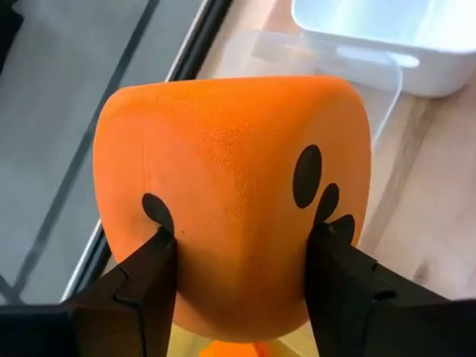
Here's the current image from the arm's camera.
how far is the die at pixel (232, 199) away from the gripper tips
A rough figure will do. 4 cm
